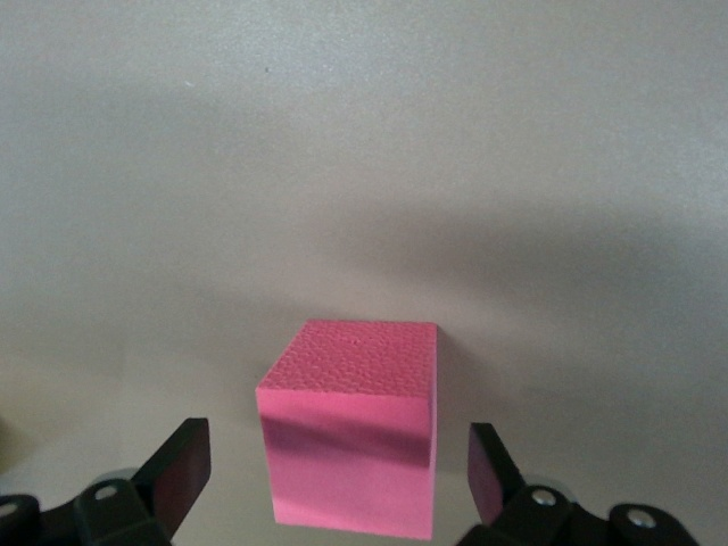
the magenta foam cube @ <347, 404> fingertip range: 2.5 cm
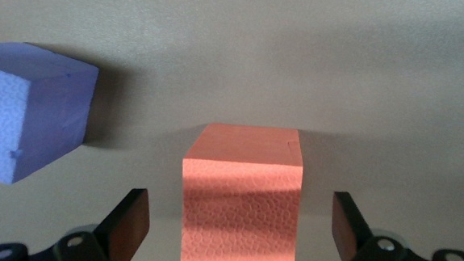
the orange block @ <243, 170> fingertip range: 2.6 cm
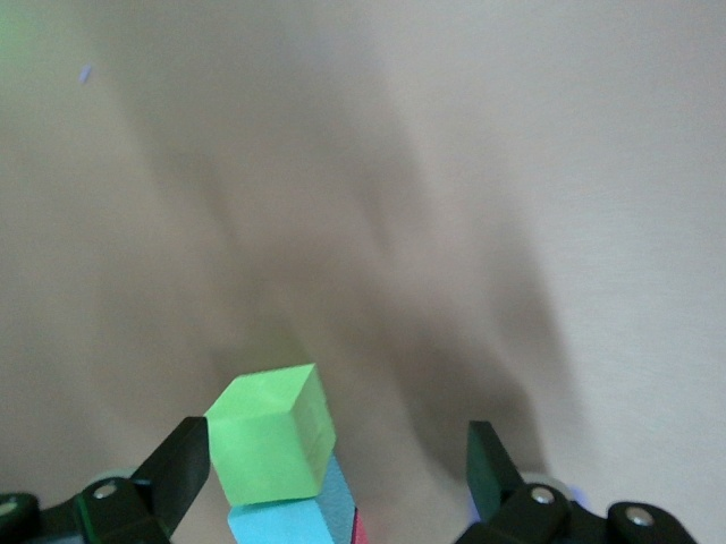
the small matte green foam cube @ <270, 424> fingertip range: 7.6 cm
